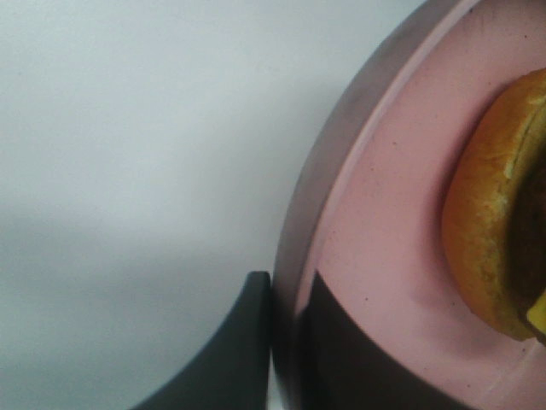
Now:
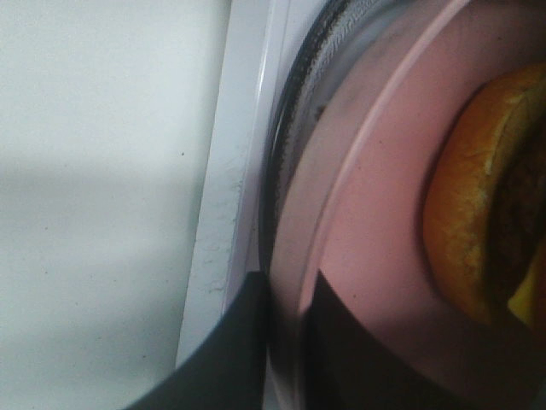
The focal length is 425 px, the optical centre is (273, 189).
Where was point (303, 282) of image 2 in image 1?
moved
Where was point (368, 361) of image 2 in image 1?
on the gripper
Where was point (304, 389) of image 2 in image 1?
on the gripper
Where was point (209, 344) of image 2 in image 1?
on the gripper
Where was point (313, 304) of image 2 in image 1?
on the gripper
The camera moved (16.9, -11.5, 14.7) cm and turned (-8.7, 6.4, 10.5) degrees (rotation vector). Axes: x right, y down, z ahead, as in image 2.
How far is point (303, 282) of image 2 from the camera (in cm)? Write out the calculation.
In image 1: it moved, so can't triangulate
Estimated depth ~ 9.3 cm
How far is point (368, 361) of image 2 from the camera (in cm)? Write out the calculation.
In image 1: it moves with the camera, so can't triangulate
Estimated depth ~ 7.5 cm
